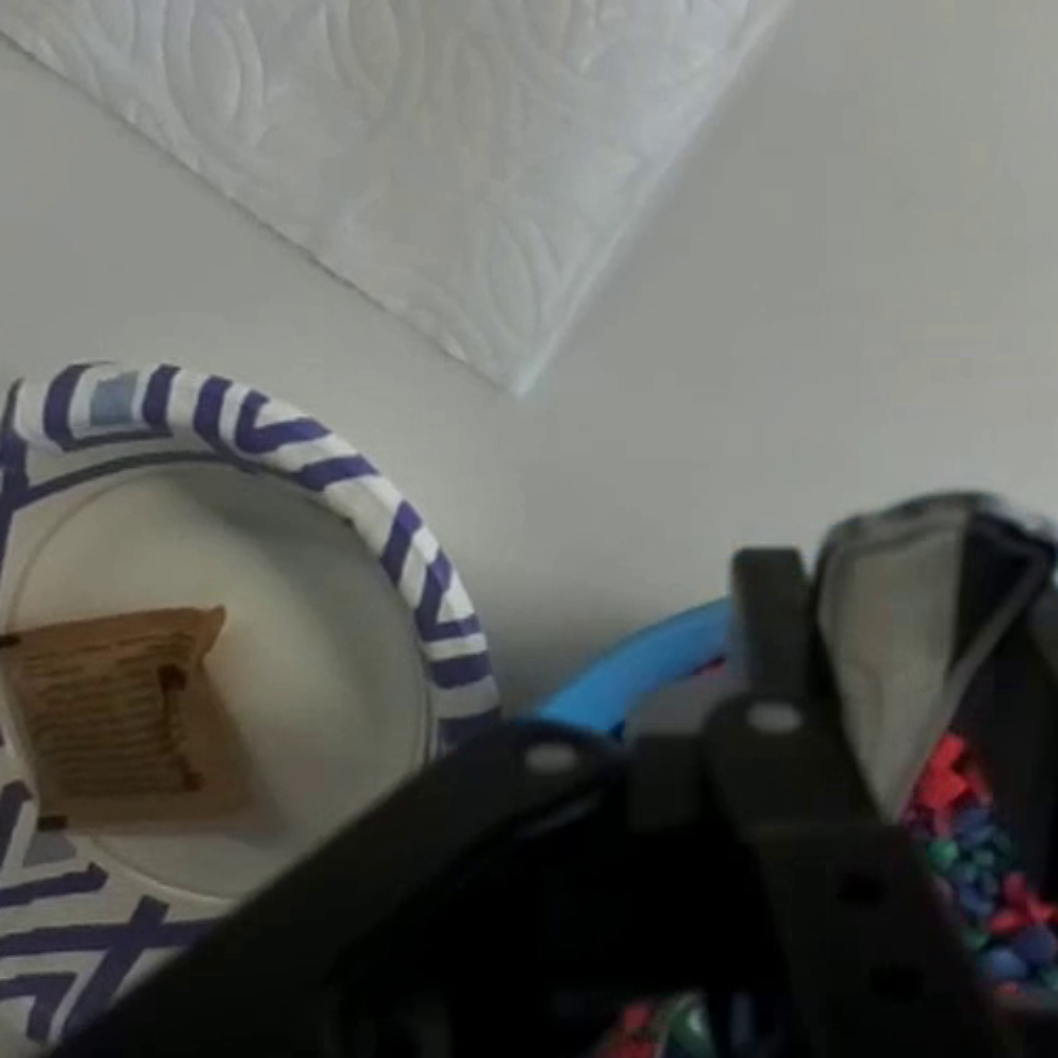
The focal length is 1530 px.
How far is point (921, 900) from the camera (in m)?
0.097
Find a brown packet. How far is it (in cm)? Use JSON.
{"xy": [122, 714], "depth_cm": 33.5}
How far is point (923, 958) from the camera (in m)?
0.092
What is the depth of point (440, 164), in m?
0.320
